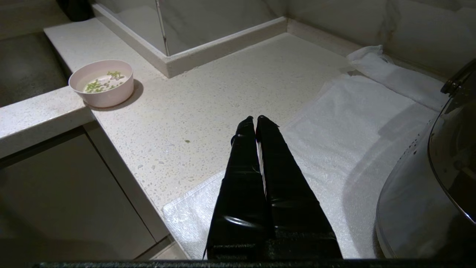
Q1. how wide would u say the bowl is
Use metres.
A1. Roughly 0.115 m.

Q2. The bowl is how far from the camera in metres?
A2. Around 0.503 m.

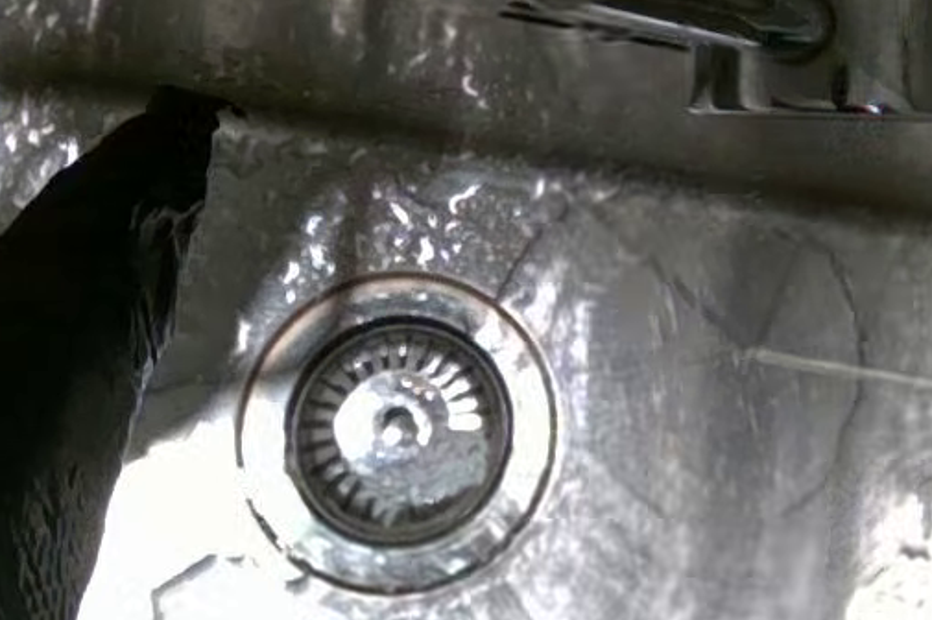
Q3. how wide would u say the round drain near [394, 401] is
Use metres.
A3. Roughly 0.114 m.

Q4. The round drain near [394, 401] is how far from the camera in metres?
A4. Around 0.442 m.

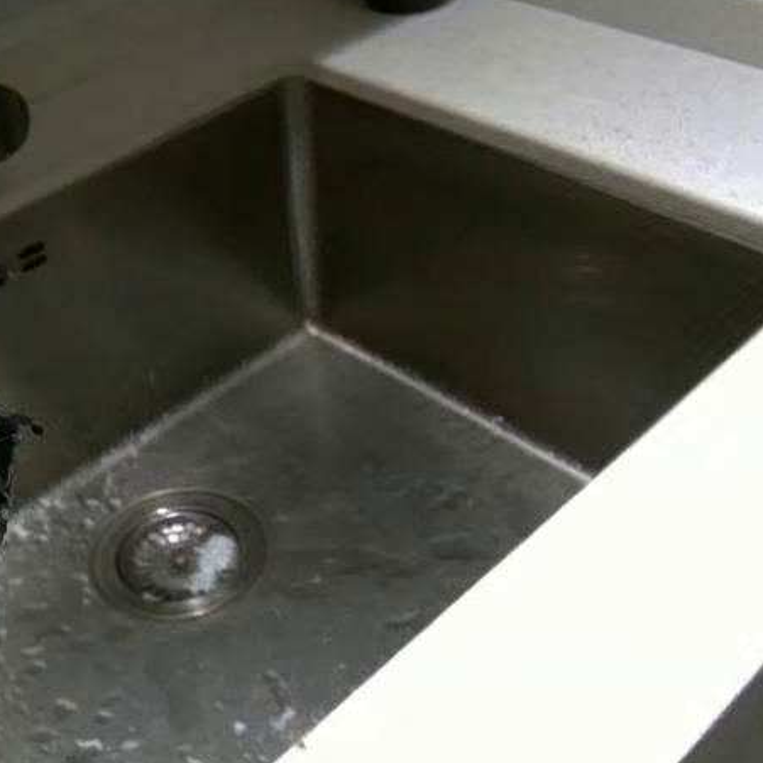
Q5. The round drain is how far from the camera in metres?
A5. Around 0.738 m.

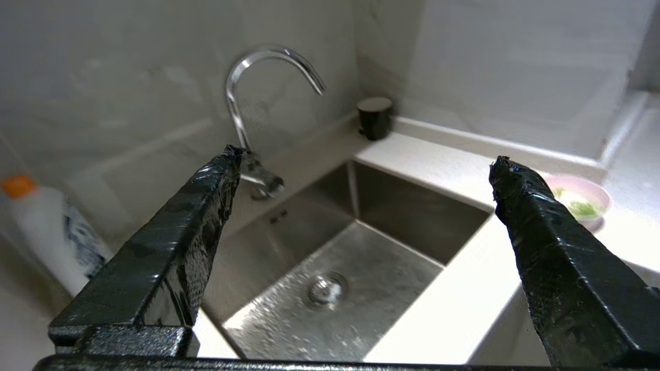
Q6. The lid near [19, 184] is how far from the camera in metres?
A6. Around 0.468 m.

